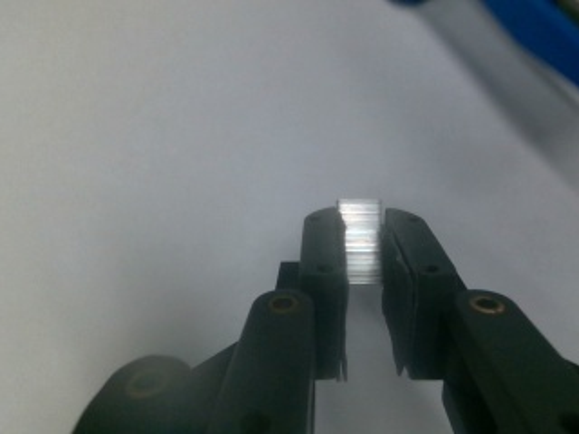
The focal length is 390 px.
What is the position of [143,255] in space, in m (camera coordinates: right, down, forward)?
(-0.047, 0.013, 0.132)

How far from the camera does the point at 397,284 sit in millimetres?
79

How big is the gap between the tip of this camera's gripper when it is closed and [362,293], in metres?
0.02

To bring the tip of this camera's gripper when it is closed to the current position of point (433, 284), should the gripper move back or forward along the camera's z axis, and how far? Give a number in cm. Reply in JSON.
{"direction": "back", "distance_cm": 4.2}

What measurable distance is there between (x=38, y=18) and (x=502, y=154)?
188 millimetres

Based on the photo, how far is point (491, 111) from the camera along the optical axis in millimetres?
133

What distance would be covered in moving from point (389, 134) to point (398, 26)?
4.8 cm

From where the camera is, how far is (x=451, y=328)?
0.07 meters

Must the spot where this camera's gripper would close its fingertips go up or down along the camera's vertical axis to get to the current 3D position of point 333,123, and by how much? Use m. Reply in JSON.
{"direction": "up", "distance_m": 0.039}

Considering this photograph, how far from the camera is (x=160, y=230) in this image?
5.27 inches

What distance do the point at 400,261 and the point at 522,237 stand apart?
66 mm

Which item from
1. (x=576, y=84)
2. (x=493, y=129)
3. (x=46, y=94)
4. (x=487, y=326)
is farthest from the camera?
(x=46, y=94)

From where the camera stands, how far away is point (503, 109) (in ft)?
0.43

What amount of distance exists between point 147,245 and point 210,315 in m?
0.03

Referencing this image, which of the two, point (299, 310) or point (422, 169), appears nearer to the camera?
point (299, 310)

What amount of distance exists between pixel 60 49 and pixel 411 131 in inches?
5.52

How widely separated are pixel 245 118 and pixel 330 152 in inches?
1.33

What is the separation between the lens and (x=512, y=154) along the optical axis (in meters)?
0.13

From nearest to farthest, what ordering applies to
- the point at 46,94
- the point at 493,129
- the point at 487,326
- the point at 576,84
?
the point at 487,326
the point at 576,84
the point at 493,129
the point at 46,94

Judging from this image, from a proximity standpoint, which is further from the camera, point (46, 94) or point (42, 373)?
point (46, 94)

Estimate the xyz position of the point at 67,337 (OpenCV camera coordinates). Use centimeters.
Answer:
(-6.8, 3.7, 12.7)

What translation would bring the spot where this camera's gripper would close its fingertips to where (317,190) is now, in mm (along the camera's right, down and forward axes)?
(-10, -15, 20)

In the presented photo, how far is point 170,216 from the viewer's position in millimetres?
135

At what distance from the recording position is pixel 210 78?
15.0 cm

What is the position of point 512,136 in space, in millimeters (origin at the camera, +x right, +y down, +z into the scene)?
(77, -28, 129)

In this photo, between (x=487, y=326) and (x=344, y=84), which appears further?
(x=344, y=84)

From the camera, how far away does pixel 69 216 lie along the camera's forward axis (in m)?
0.14
